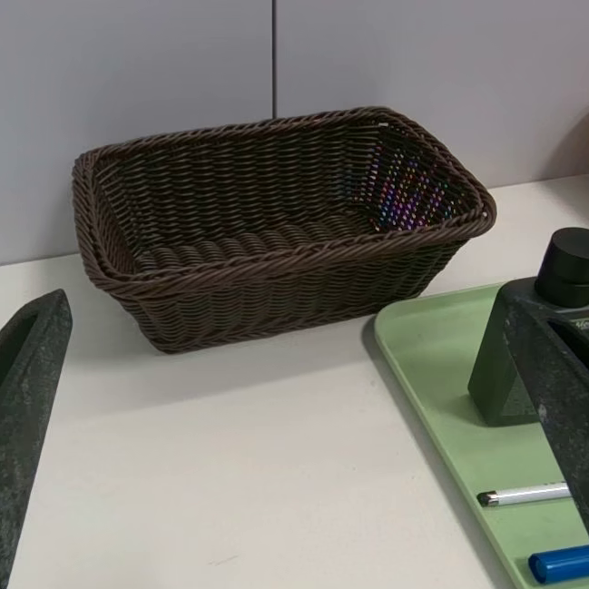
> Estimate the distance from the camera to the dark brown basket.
56.6 cm
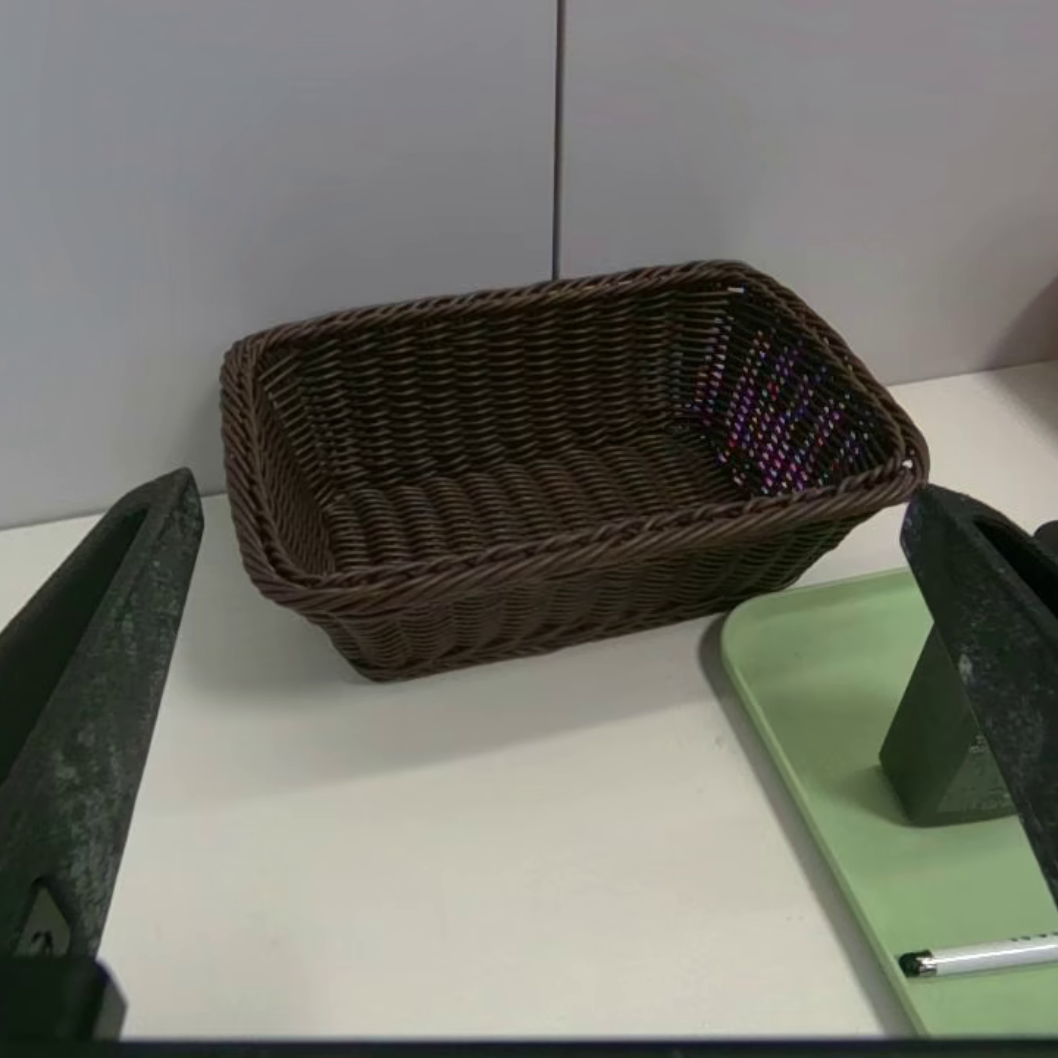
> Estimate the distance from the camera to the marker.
33.5 cm
